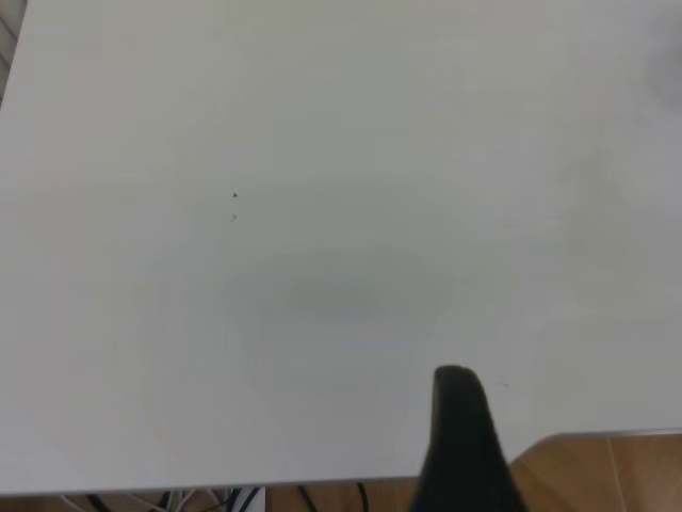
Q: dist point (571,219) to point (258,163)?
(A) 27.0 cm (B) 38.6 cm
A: A
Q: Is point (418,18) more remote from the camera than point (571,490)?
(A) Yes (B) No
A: B
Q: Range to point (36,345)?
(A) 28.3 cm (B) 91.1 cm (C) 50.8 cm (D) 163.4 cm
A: C
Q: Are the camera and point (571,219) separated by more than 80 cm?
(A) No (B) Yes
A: A
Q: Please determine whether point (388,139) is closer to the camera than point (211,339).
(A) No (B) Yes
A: A
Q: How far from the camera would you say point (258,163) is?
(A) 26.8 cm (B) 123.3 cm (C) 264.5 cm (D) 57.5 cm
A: D
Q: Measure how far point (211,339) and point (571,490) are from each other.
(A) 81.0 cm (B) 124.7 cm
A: B
